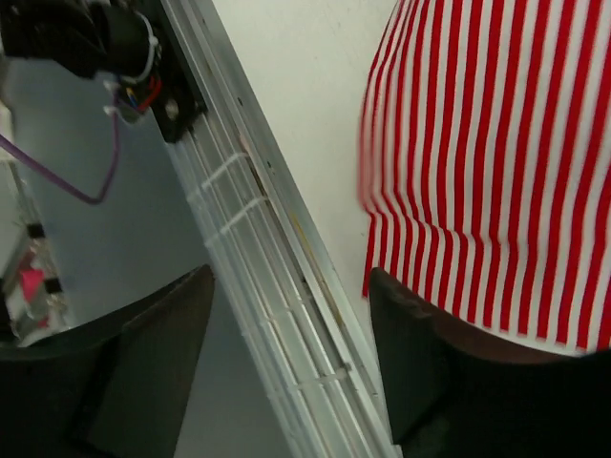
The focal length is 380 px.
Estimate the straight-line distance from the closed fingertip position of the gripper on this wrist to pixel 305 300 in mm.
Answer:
176

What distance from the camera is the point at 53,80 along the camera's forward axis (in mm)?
598

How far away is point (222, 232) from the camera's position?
0.380 metres

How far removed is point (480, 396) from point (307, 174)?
0.831ft

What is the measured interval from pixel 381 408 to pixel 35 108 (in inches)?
29.75

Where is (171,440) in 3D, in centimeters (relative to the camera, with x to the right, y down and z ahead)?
(-4.1, 6.2, 11.2)

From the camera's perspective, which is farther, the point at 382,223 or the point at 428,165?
the point at 382,223

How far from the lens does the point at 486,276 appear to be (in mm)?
227

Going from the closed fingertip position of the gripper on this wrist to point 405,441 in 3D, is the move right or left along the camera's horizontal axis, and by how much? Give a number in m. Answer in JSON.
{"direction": "right", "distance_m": 0.035}

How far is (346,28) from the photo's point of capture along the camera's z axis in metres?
0.264

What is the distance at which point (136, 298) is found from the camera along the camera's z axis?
20.01 inches

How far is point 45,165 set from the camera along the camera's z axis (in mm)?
670

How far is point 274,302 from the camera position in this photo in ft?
1.134

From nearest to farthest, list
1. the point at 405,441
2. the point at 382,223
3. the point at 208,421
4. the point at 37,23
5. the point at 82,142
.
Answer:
the point at 405,441 → the point at 382,223 → the point at 37,23 → the point at 208,421 → the point at 82,142

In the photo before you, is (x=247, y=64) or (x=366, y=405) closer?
(x=366, y=405)

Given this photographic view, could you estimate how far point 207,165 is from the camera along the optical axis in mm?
383

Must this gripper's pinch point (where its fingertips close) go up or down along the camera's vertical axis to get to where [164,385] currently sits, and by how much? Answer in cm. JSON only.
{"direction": "down", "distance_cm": 2.7}

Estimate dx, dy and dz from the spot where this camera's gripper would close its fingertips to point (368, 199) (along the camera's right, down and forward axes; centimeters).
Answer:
(5.1, -4.2, 12.1)

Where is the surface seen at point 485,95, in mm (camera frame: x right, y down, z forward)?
(104, -81, 215)

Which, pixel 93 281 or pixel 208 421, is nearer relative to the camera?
pixel 208 421

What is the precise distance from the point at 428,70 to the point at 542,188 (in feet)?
0.324

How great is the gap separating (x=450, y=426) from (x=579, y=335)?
17.6 cm

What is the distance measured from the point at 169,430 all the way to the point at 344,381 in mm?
218

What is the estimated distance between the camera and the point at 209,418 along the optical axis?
43.8 cm

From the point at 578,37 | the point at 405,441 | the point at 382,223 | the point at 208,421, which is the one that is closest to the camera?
the point at 405,441

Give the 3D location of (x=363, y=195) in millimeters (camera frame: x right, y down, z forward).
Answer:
(42, -29, 273)

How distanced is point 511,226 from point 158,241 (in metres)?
0.386
